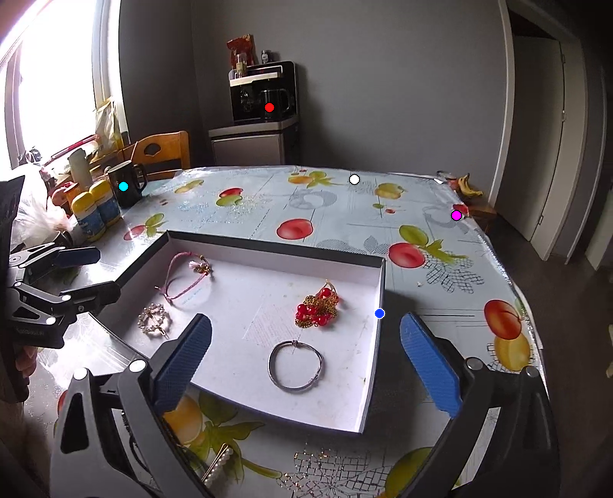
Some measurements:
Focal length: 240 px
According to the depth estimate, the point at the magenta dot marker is 15 inches from the camera.
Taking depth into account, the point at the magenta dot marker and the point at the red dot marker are 43 inches apart.
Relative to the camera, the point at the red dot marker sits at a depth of 42 inches.
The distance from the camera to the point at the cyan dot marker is 19 inches.
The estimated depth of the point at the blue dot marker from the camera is 7 inches.
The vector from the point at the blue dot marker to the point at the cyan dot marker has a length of 26 inches.
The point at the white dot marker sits 20 inches from the camera.
